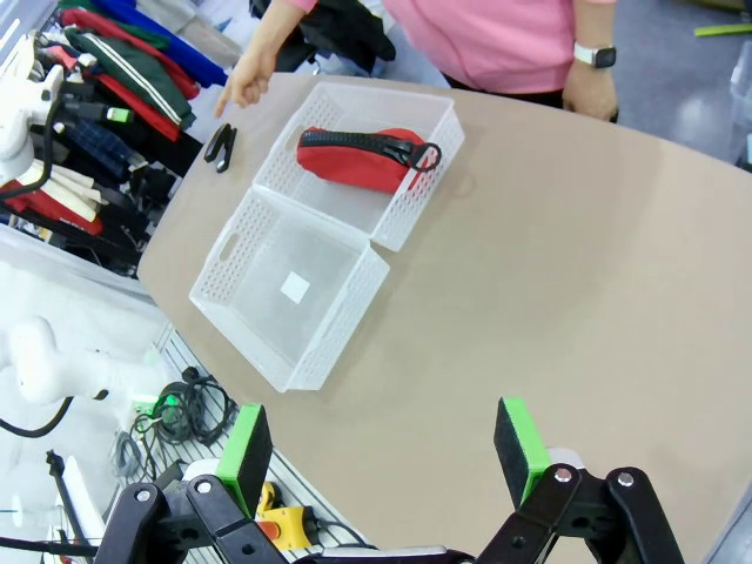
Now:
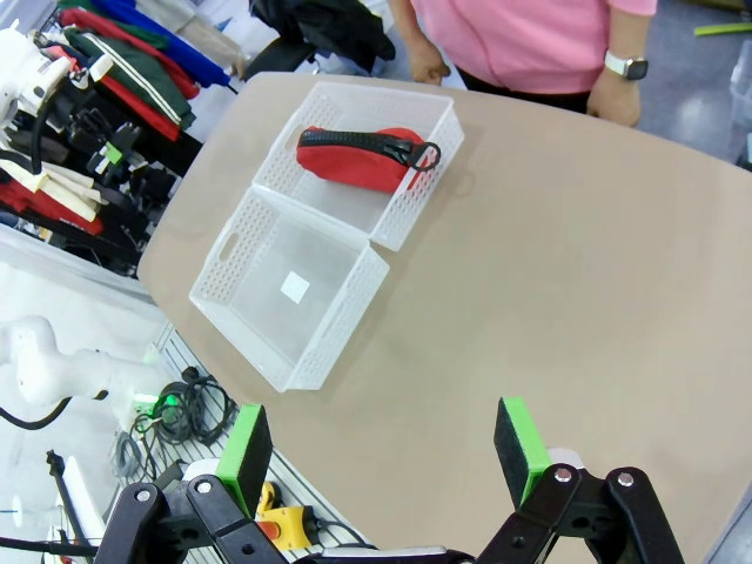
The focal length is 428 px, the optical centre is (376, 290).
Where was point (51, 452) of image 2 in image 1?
[50, 452]
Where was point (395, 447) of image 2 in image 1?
[395, 447]
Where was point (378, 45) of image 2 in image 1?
[379, 45]
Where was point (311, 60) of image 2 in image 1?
[312, 61]
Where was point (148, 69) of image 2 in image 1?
[149, 69]
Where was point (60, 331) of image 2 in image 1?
[60, 331]
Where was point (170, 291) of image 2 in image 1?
[171, 292]
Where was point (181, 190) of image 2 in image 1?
[181, 191]
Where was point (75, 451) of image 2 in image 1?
[75, 451]
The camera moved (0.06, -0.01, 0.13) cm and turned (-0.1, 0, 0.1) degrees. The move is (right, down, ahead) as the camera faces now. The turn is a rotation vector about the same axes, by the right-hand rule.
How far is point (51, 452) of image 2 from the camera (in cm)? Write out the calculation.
In image 1: (50, 452)
Lens distortion: too large to triangulate
Depth by eye ~ 103.7 cm
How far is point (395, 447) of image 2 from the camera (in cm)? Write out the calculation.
In image 1: (395, 447)
Lens distortion: small
Without the rotation = (395, 447) rotated by (0.1, 0, -0.1) degrees = (395, 446)
Shift in y = 446 - 447 = -1 px, too small to triangulate
Depth by eye ~ 47.9 cm
